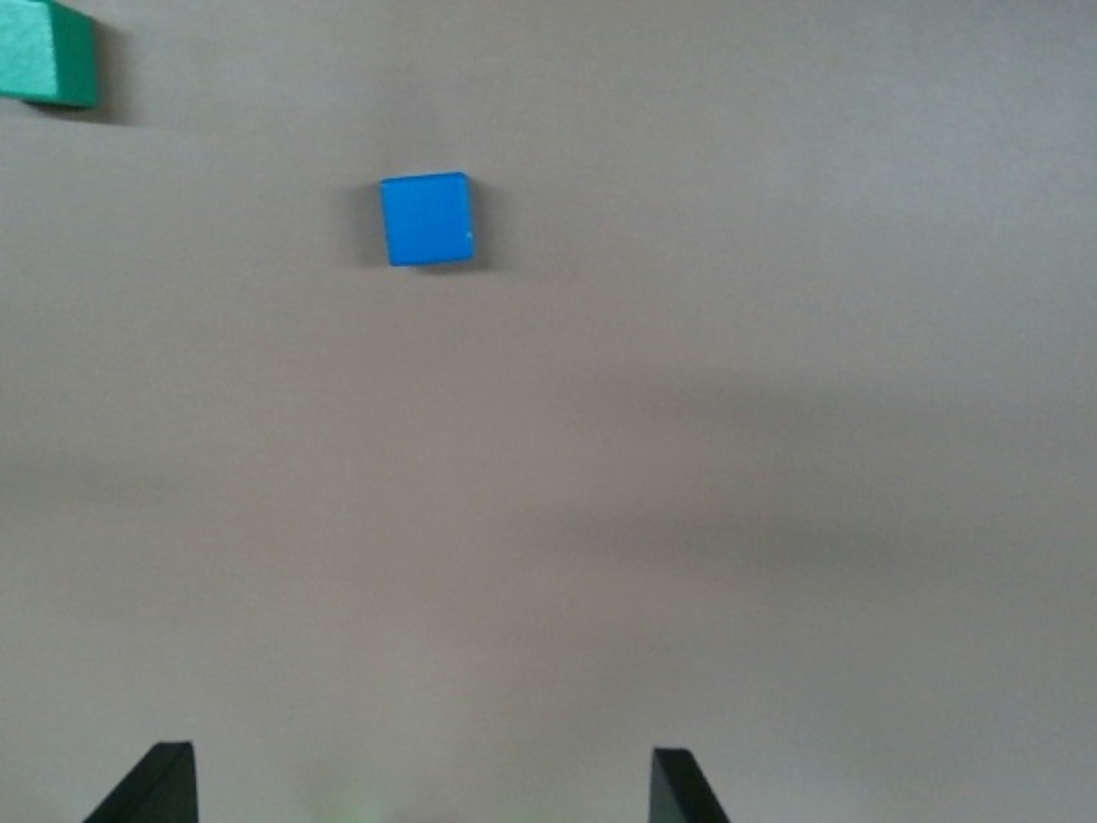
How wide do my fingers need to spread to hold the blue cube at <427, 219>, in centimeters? 5.4 cm
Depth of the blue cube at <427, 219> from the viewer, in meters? 0.452 m
